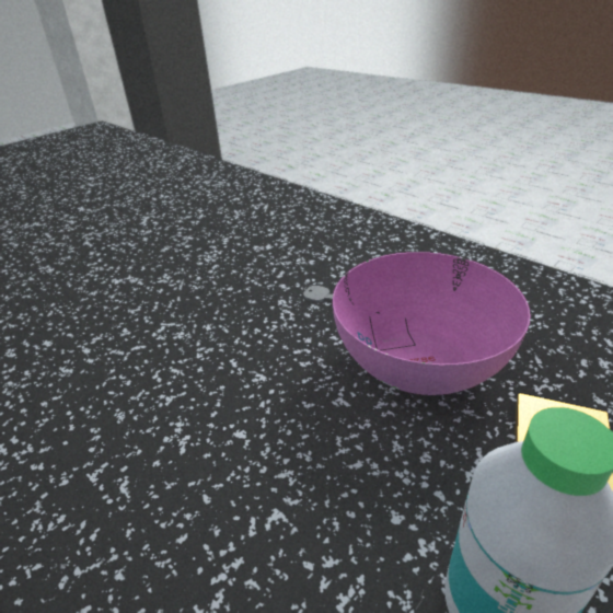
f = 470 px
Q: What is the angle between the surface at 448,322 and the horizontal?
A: 46 degrees
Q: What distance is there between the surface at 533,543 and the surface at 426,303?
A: 26.8 centimeters
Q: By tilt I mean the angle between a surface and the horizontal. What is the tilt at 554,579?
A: 90 degrees
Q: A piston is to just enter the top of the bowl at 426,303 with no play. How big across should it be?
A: 14.2 centimeters
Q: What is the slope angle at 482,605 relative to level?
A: 90 degrees
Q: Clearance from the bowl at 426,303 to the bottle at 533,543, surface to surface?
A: 8.2 centimeters
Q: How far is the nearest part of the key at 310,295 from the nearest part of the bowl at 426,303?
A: 4.5 centimeters
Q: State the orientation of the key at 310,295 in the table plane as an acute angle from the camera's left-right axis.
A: 30 degrees
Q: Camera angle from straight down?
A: 54 degrees
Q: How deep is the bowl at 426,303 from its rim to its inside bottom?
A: 6.2 centimeters
